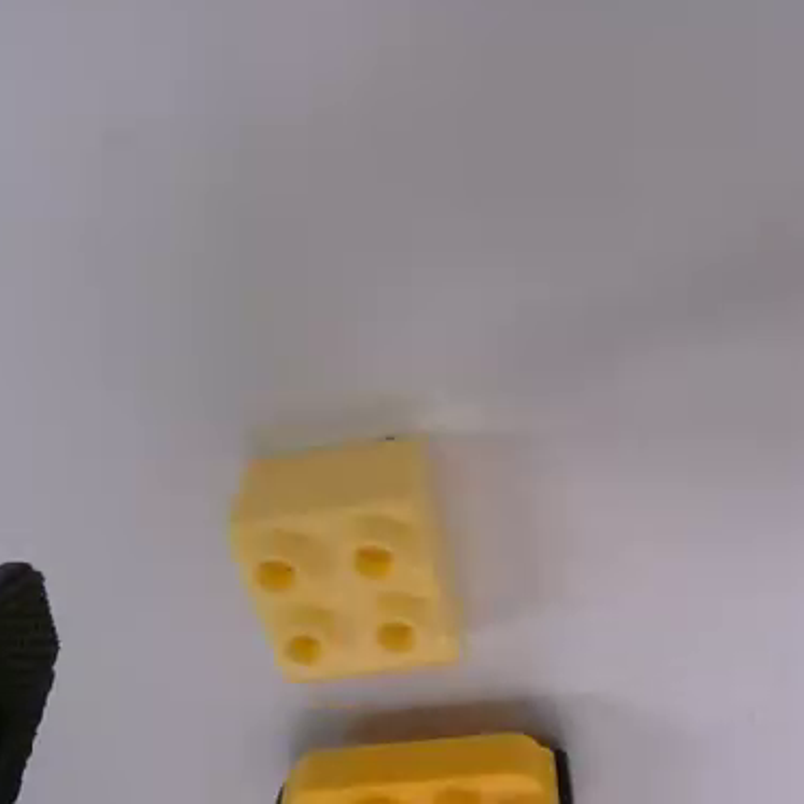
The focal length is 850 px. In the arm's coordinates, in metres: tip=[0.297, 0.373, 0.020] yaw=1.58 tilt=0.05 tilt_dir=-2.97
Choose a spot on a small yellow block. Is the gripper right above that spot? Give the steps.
Small yellow block: pixel (473, 770)
Spot straight below the gripper: (457, 379)
Error right in the picture ≈ 0.002 m
Error up in the picture ≈ -0.072 m
Picture right, in the arm's axes = (cos(yaw), sin(yaw)) = (cos(1.58), sin(1.58)) = (-0.009, 1.000)
Picture up, in the arm's axes = (-sin(yaw), cos(yaw)) = (-1.000, -0.009)
Move = error right × picture right + error up × picture up = 0.002 × (-0.009, 1.000) + (-0.072) × (-1.000, -0.009) = (0.072, 0.003) m
Target = tip + move = (0.297, 0.373) + (0.072, 0.003) = (0.369, 0.376) m
Length of the move = √(0.072² + 0.003²) = 0.072 m
Lined up (within 0.02 m)? 0.072 ≥ 0.02, so no
